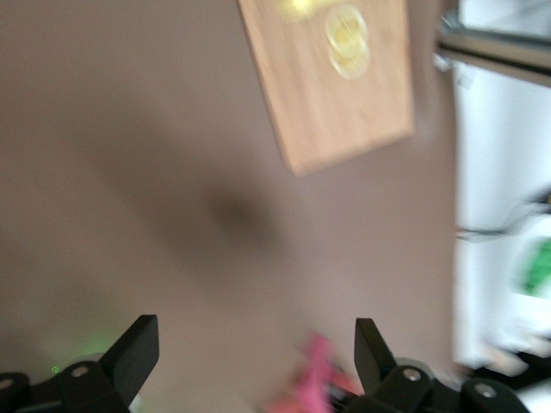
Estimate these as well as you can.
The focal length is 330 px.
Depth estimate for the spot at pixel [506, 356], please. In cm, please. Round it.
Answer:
Roughly 115 centimetres from the viewpoint.
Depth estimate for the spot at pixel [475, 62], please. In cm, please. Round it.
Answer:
Roughly 51 centimetres from the viewpoint.
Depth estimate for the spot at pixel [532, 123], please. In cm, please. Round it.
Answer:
Roughly 67 centimetres from the viewpoint.
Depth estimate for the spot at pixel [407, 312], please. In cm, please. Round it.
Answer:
Roughly 96 centimetres from the viewpoint.
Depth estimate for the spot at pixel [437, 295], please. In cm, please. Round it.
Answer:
Roughly 94 centimetres from the viewpoint.
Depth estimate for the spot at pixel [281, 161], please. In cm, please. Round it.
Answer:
Roughly 61 centimetres from the viewpoint.
